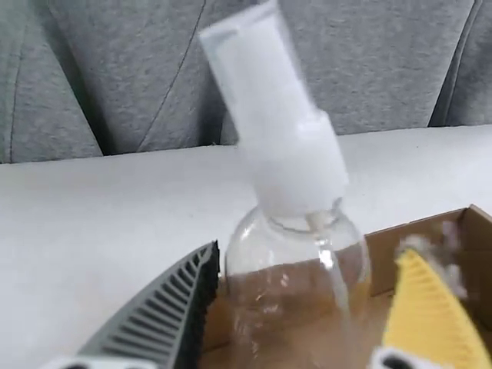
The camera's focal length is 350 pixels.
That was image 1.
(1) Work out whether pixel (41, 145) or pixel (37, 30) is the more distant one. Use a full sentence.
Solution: In this photo, of pixel (41, 145) and pixel (37, 30), the more distant one is pixel (41, 145).
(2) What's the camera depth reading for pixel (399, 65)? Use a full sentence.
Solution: Relative to the camera, pixel (399, 65) sits at a depth of 30.5 centimeters.
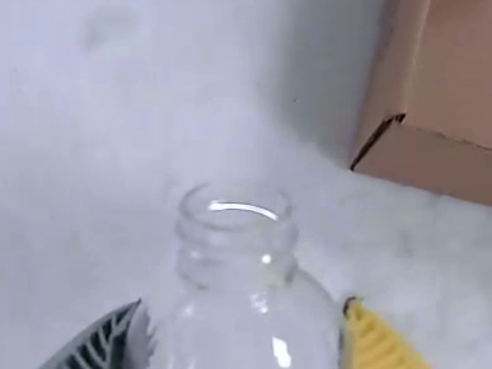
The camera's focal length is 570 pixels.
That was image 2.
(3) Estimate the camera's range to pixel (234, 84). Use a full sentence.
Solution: From the viewpoint of this photo, pixel (234, 84) is 21.3 centimeters away.
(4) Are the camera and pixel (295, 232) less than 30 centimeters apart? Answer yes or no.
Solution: yes
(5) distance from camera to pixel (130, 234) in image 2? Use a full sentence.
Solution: Seen from the camera, pixel (130, 234) in image 2 lies at a depth of 19.9 centimeters.
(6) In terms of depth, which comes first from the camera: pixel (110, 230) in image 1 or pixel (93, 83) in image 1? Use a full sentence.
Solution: From the camera's viewpoint, the closer of pixel (110, 230) in image 1 and pixel (93, 83) in image 1 is pixel (110, 230) in image 1.
